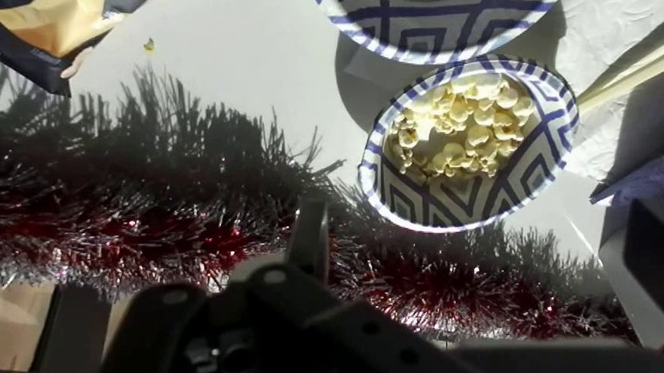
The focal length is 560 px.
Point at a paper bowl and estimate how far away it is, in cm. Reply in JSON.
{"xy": [436, 207], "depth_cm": 40.0}
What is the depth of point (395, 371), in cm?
8.2
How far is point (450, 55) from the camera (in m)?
0.305
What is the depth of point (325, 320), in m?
0.093
